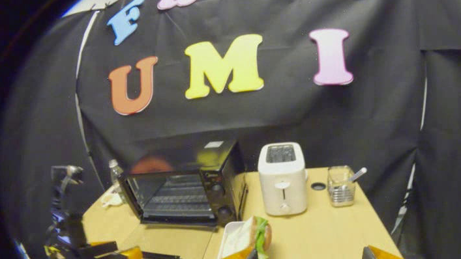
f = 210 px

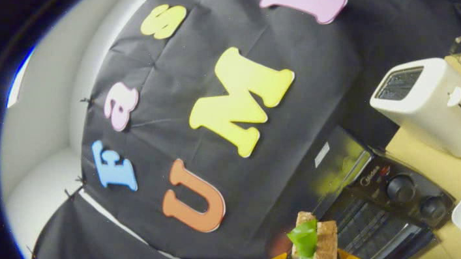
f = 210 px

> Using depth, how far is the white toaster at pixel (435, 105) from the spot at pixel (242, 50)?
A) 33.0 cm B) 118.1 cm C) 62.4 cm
C)
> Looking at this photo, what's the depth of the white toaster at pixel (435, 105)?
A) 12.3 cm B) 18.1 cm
B)
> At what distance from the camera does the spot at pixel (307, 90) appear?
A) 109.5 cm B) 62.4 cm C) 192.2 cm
B)
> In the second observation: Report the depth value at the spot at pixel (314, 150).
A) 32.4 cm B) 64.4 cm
B)
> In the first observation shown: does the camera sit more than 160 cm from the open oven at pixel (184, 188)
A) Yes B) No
B)
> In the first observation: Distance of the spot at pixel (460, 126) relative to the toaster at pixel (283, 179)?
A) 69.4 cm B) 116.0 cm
A)
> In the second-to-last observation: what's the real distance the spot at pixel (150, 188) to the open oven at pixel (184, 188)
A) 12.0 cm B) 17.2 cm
A)
